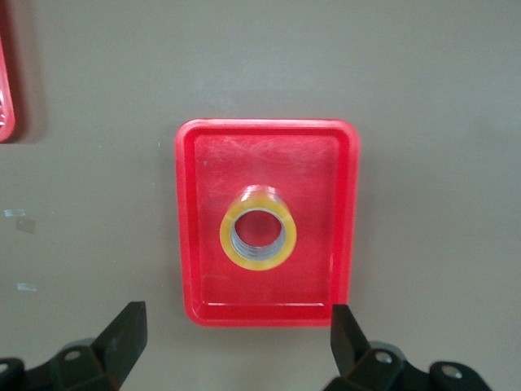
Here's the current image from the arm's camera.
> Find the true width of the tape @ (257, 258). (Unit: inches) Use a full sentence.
The tape @ (257, 258) measures 4.5 inches across.
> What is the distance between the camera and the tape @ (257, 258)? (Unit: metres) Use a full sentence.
From the viewpoint of this photo, the tape @ (257, 258) is 0.471 metres away.
